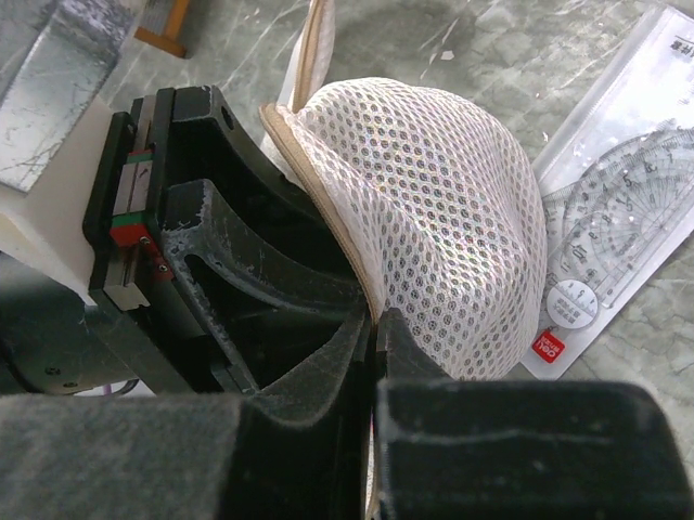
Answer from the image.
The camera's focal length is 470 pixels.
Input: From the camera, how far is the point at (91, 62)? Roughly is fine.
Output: about 8 centimetres
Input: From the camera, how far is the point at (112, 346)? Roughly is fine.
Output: about 12 centimetres
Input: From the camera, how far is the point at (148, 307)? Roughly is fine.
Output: about 13 centimetres
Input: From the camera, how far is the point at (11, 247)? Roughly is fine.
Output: about 11 centimetres
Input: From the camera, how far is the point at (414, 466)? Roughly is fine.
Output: about 3 centimetres
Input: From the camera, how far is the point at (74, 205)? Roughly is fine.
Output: about 11 centimetres
